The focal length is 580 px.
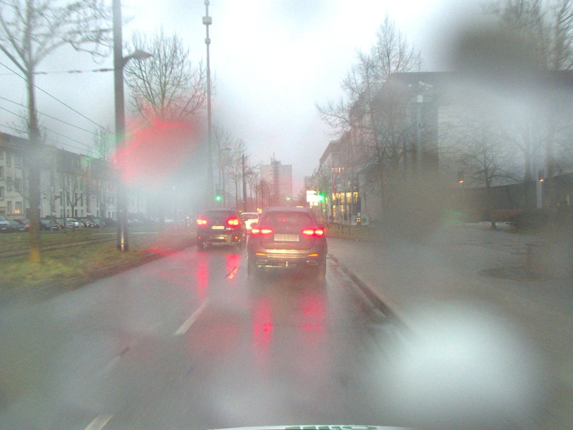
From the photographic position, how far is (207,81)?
84.8 ft

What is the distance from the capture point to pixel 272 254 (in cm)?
1267

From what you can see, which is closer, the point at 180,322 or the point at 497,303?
the point at 180,322

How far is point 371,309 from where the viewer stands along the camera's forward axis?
12.5 metres

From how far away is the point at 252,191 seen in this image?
12.7m

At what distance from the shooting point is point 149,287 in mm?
11650

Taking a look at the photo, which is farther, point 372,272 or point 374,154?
point 374,154

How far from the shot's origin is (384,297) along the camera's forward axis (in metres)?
10.3

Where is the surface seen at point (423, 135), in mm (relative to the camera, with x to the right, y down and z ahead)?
(7557, -4179, 31609)

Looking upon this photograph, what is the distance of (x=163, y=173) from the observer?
26262 millimetres

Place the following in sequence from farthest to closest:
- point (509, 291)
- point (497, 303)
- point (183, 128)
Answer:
1. point (183, 128)
2. point (509, 291)
3. point (497, 303)

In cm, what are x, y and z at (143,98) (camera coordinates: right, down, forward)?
(-638, -496, 2604)

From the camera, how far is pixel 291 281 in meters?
12.6

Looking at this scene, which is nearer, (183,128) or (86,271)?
(86,271)

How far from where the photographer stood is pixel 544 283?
35.7ft

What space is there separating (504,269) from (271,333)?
564 cm

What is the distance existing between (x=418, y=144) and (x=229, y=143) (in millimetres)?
27400

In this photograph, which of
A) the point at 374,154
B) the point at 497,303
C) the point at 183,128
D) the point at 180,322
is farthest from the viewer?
the point at 374,154

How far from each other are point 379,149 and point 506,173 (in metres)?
9.80

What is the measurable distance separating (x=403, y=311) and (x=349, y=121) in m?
23.0

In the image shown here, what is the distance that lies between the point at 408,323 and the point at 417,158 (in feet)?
81.8

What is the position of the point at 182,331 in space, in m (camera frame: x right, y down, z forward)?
(-1.34, 1.43, 7.51)

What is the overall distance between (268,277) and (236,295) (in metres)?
0.79
